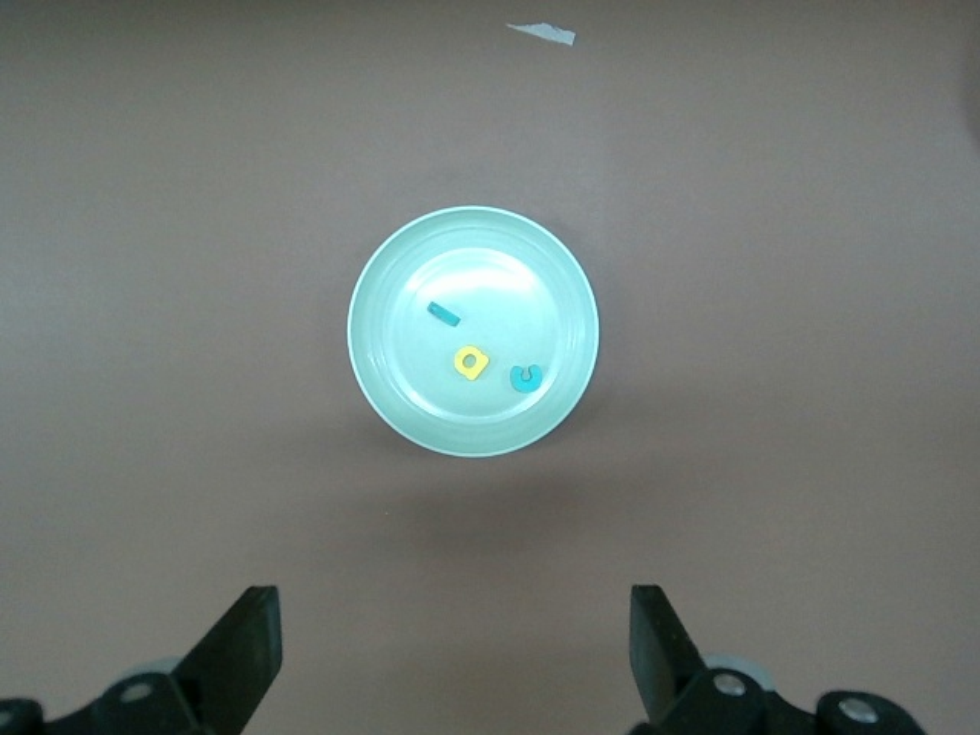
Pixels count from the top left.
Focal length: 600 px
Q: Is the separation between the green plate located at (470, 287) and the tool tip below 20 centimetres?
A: no
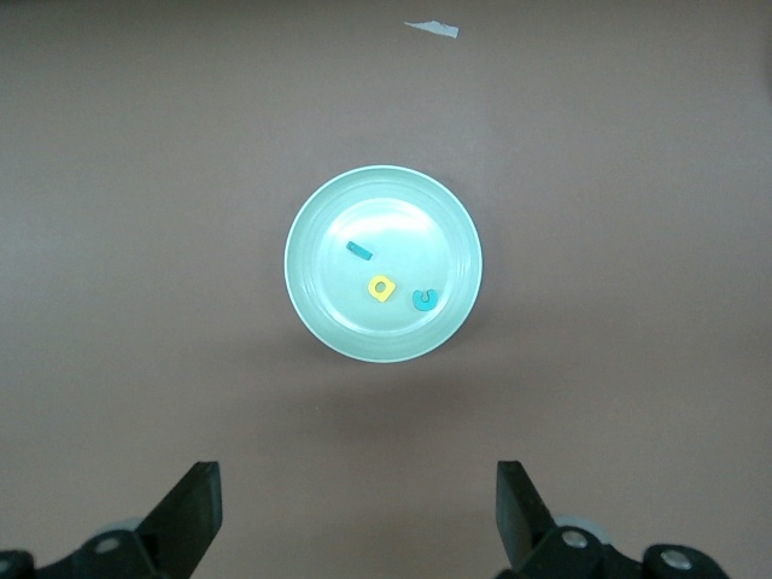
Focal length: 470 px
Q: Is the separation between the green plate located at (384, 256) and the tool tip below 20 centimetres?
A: no
